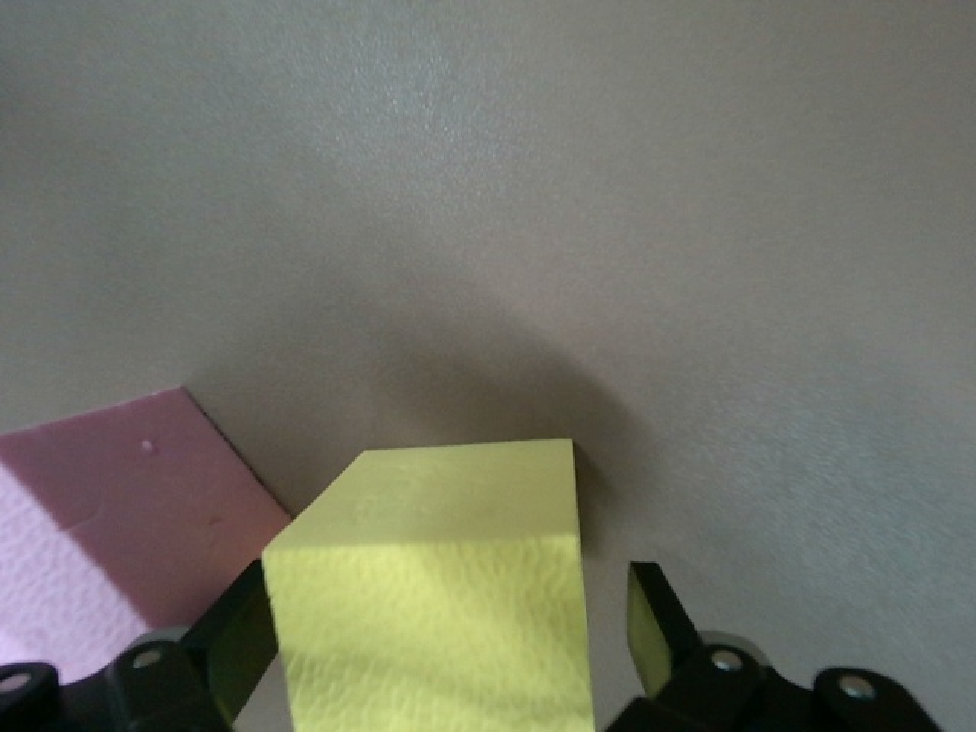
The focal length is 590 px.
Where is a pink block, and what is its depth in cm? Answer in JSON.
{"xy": [133, 514], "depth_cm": 13.4}
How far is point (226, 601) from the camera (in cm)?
12.7
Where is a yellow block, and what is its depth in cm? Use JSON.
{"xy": [424, 586], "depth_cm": 11.0}
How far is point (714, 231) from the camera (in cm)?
15.2
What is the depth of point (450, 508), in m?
0.124
